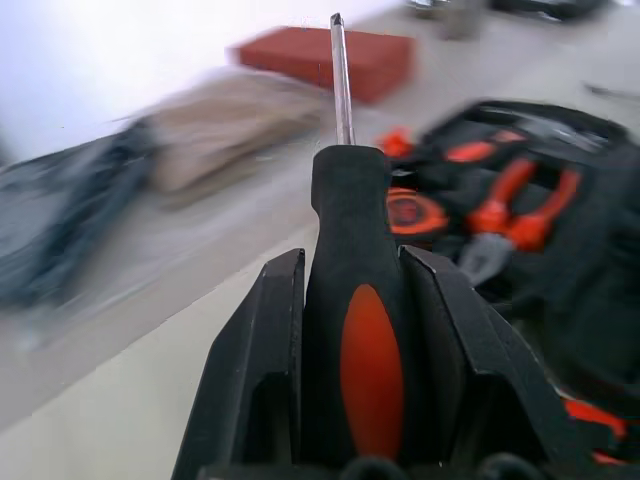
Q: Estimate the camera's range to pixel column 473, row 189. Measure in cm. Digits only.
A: 28.4
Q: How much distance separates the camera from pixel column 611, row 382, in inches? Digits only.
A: 6.7
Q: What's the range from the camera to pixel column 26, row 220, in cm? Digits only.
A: 30.9
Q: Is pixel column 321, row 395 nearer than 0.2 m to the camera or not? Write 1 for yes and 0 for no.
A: 1
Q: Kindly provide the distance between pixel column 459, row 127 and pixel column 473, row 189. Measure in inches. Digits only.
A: 4.2
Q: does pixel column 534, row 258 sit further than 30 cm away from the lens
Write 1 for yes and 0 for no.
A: 0
